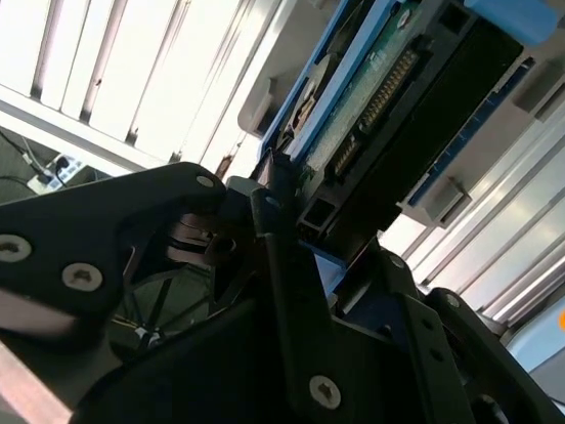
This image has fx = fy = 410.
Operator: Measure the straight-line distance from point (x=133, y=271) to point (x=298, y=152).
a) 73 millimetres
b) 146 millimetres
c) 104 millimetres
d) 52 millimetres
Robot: a) 73 millimetres
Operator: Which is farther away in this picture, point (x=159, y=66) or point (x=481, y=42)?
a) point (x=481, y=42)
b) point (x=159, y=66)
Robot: b) point (x=159, y=66)
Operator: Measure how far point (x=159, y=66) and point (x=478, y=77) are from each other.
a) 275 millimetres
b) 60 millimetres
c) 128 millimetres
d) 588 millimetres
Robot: a) 275 millimetres
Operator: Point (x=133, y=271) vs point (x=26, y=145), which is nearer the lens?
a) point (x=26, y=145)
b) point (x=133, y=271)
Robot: b) point (x=133, y=271)
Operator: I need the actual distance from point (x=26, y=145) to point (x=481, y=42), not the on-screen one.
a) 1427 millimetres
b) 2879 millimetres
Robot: a) 1427 millimetres
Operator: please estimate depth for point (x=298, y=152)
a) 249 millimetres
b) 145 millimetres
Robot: b) 145 millimetres
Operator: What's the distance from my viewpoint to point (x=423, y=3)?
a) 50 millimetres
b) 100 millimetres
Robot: b) 100 millimetres
